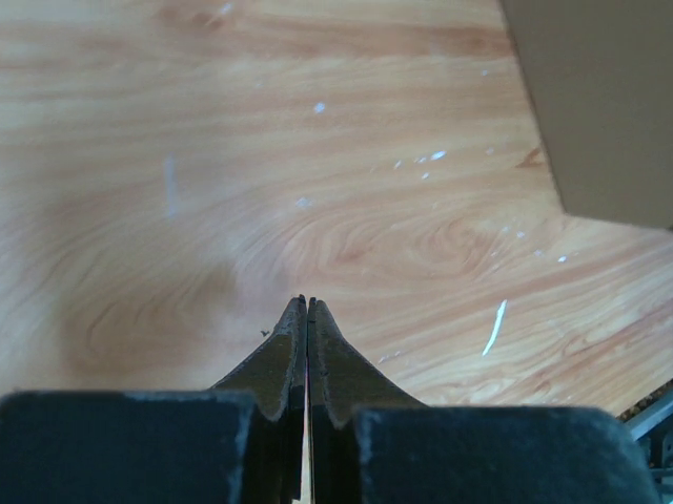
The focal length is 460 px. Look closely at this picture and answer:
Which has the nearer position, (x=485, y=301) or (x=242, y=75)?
(x=242, y=75)

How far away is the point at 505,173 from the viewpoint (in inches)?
10.13

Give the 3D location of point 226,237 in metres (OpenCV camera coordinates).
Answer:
(-0.042, -0.005, 0.172)

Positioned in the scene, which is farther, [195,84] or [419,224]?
[419,224]

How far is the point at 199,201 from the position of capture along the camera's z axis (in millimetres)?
165

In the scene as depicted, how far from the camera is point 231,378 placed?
0.084 m

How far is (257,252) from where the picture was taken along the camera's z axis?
0.179m

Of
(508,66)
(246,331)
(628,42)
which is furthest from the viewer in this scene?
(508,66)

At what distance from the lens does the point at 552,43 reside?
234 mm

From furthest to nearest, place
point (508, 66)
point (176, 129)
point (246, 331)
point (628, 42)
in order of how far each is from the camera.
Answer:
point (508, 66) > point (628, 42) > point (246, 331) > point (176, 129)

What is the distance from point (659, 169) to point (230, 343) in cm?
21.6

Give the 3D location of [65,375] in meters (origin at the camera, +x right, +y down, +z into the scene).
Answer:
(-0.090, 0.041, 0.145)

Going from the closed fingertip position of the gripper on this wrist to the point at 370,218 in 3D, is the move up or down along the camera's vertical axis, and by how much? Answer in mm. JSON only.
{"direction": "up", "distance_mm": 34}

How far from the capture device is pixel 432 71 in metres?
0.221

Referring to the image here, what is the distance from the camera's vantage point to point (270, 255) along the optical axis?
0.183m

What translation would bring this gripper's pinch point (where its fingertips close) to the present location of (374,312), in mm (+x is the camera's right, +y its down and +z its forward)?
(27, 10, 66)

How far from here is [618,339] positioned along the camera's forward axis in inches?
13.57

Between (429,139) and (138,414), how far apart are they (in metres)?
0.212

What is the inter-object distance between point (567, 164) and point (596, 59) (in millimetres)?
64

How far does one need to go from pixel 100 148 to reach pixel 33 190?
0.024 m

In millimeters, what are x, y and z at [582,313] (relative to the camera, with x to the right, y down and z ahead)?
(165, 42, 313)

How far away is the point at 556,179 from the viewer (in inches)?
11.06

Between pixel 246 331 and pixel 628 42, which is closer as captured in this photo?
pixel 246 331

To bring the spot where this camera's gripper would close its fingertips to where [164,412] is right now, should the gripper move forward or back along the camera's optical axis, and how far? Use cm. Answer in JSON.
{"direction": "back", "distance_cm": 11.7}

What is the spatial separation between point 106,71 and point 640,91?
0.735 ft

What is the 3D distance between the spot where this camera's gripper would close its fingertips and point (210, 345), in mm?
49

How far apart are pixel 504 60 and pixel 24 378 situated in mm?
262
